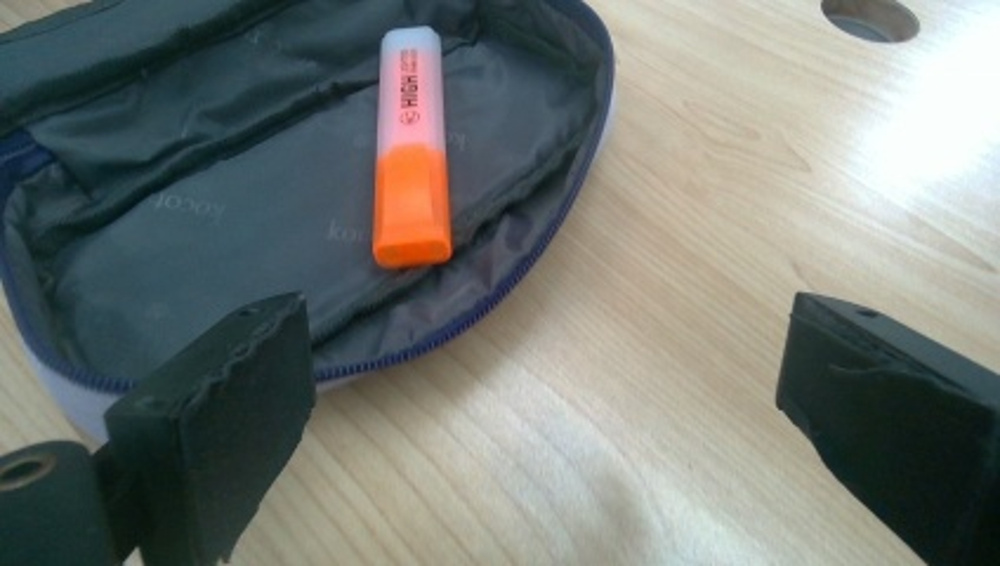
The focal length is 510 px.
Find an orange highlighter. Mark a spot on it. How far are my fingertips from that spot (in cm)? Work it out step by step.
Where the fingertips would meet: pixel (539, 312), depth ~ 11.2 cm
Orange highlighter: pixel (411, 239), depth ~ 15.5 cm
Forward = object depth - fingertip depth = 15.5 - 11.2 = 4.3 cm
Right of the fingertips ~ -3.5 cm
Down from the fingertips ~ -2.0 cm
Distance = sqrt(forward**2 + right**2 + down**2) = sqrt(4.3**2 + (-3.5)**2 + (-2.0)**2) = 5.9 cm
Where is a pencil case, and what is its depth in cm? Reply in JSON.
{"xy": [189, 107], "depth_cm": 19.8}
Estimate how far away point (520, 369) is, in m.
0.163
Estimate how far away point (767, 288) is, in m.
0.181
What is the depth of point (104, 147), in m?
0.183
